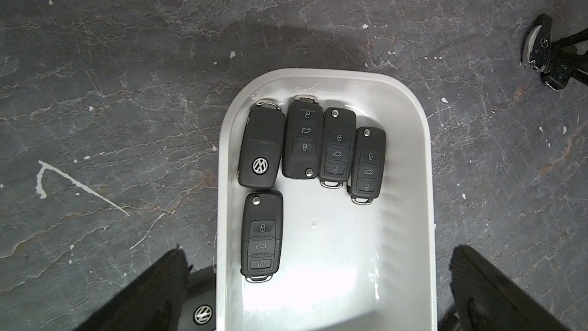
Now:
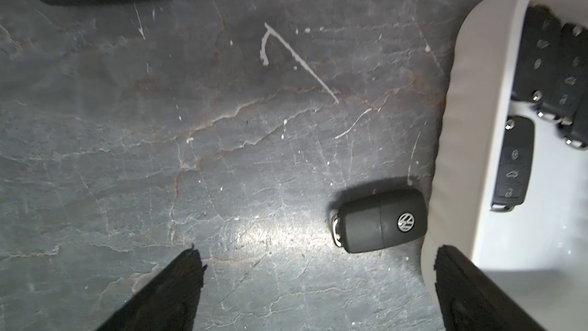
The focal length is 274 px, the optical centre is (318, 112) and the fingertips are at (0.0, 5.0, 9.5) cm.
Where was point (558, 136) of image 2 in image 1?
[349, 196]
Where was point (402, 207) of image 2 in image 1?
[199, 300]
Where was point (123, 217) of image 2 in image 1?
out of view
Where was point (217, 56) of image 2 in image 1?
out of view
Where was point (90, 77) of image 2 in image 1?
out of view
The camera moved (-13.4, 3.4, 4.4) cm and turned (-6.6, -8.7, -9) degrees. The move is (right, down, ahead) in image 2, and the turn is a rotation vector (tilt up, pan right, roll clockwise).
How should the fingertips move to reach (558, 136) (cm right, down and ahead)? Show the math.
Match in image 1: (349, 196)
Lens distortion: small
Without the rotation = (349, 196) rotated by (6.6, 8.7, 9) degrees = (379, 171)
Parallax in x = 379 − 558 = -179 px
Pixels from centre = 379 − 318 = 61 px
Depth = (focal length × move right − pixels from centre × move ahead) ÷ parallax = (274 × (-13.4) − 61 × 4.4) ÷ (-179) = (-3671.6 − 268.4) ÷ (-179) = -3940 ÷ (-179) = 22.0 cm
Right of the camera = (x − centre x) × depth ÷ focal length = (558 − 318) × 22.0 ÷ 274 = 19.3 cm
Down from the camera = (y − centre y) × depth ÷ focal length = (136 − 112) × 22.0 ÷ 274 = 1.9 cm
Offset = (right, down, depth) − fingertips = (19.3, 1.9, 22.0) − (0.0, 5.0, 9.5) = (19.3, -3.1, 12.5) cm
Between the fingers? no
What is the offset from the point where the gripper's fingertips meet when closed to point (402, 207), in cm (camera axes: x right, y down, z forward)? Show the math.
Match in image 1: (199, 300)
Lens distortion: small
Without the rotation = (199, 300) rotated by (6.6, 8.7, 9) degrees = (229, 233)
Parallax in x = 229 − 402 = -173 px
Pixels from centre = 229 − 318 = -89 px
Depth = (focal length × move right − pixels from centre × move ahead) ÷ parallax = (274 × (-13.4) − (-89) × 4.4) ÷ (-173) = (-3671.6 − (-391.6)) ÷ (-173) = -3280 ÷ (-173) = 19.0 cm
Right of the camera ≈ 5.8 cm
Down from the camera ≈ 6.2 cm
Offset = (right, down, depth) − fingertips = (5.8, 6.2, 19.0) − (0.0, 5.0, 9.5) = (5.8, 1.2, 9.5) cm
Between the fingers? no
